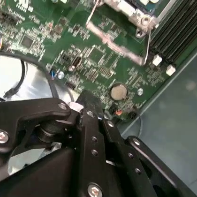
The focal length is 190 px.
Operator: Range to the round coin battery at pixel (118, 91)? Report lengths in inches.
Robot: 9.1 inches
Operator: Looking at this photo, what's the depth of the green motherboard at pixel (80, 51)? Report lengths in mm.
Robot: 216 millimeters
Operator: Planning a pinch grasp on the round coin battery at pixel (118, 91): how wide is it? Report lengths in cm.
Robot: 2.2 centimeters
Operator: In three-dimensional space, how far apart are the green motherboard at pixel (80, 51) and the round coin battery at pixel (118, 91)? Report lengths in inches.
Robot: 2.6 inches
